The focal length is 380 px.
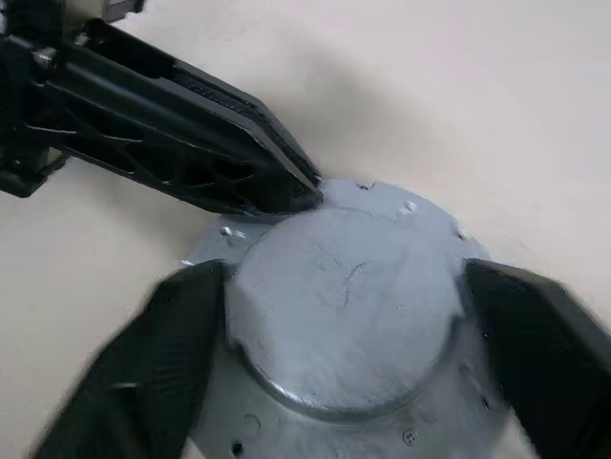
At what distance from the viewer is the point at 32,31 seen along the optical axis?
7.7 cm

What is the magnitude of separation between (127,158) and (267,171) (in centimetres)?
3.3

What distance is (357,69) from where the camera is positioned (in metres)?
0.200

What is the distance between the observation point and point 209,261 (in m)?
0.099

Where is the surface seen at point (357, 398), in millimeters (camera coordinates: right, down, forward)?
(12, 35, 77)

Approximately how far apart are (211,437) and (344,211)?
63 millimetres

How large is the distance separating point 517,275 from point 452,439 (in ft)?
0.118

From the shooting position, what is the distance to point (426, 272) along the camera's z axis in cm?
9.4

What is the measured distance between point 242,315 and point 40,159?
65mm

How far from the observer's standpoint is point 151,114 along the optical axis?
3.20 inches

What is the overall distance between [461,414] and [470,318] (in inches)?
0.84

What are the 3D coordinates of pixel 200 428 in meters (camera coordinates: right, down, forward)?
(-0.021, 0.042, 0.078)

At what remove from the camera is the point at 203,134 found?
0.085 meters

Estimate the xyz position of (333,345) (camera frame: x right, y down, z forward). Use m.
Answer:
(0.007, 0.026, 0.084)

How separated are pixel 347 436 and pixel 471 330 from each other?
0.037 m

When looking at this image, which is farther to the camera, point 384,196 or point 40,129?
point 384,196

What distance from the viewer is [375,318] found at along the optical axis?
8.7 cm

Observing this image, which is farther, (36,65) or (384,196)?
(384,196)

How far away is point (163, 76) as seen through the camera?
9.9 cm

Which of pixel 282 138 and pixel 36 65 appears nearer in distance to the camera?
pixel 36 65

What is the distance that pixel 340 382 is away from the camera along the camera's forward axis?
79 mm
